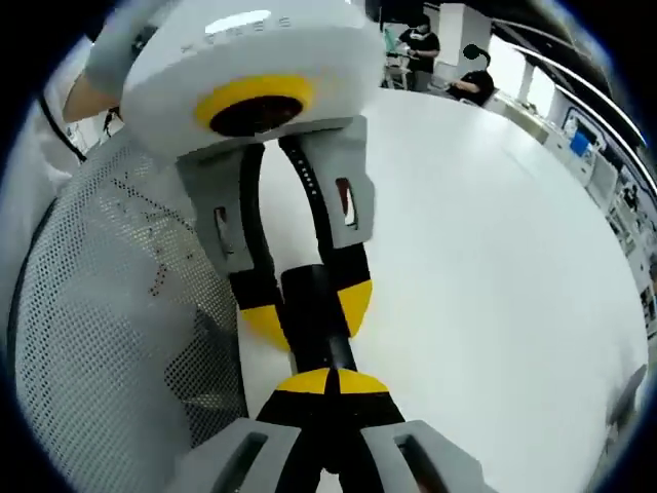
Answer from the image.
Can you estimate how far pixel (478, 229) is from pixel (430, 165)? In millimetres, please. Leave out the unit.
125
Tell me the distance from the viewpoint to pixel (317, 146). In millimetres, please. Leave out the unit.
86
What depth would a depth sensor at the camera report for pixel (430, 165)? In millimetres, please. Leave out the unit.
269
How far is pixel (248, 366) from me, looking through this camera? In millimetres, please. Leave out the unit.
139
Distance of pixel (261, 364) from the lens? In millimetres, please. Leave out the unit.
140
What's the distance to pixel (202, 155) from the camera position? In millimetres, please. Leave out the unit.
71
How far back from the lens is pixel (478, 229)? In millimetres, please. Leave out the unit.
202
